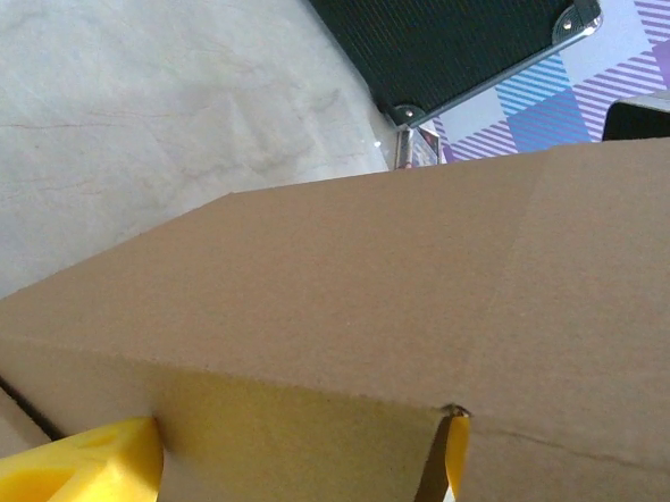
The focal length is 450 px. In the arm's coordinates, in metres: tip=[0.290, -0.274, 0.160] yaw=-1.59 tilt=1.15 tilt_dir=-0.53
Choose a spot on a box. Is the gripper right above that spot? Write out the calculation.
Box: pixel (298, 328)
Going straight down, the gripper lands at: (45, 470)
Offset right in the picture: about -0.015 m (as if seen from straight overhead; perspective puts the point's pixel right of the landing spot)
Offset up in the picture: about 0.018 m
Picture right, in the arm's axes = (cos(yaw), sin(yaw)) = (cos(-1.59), sin(-1.59)) = (-0.019, -1.000)
Picture up, in the arm's axes = (-sin(yaw), cos(yaw)) = (1.000, -0.019)
Move = offset right * picture right + offset up * picture up = -0.015 * (-0.019, -1.000) + 0.018 * (1.000, -0.019) = (0.018, 0.015) m
Goal = tip + move = (0.290, -0.274) + (0.018, 0.015) = (0.308, -0.259) m
Length of the move = sqrt(0.018^2 + 0.015^2) = 0.023 m
Lined up (within 0.02 m)? 0.023 >= 0.02, so no
